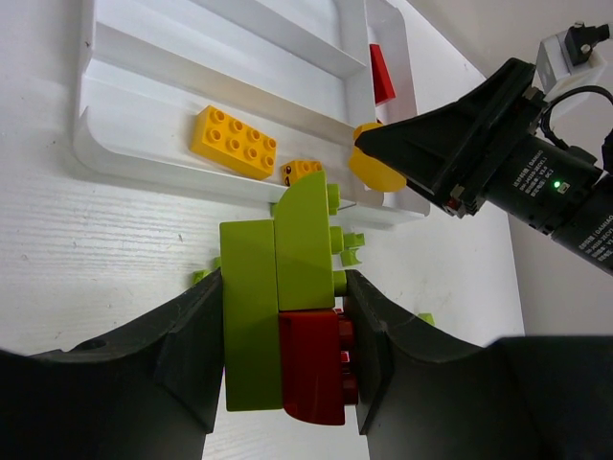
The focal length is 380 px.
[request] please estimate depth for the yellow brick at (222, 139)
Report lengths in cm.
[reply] 27.2 centimetres from the camera.
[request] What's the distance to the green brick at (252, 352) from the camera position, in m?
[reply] The camera is 0.124 metres from the green brick at (252, 352).
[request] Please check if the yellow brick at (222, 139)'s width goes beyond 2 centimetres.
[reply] Yes
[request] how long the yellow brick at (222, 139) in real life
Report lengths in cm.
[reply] That's around 6.5 centimetres.
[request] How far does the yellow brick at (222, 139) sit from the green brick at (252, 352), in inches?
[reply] It's about 7.4 inches.
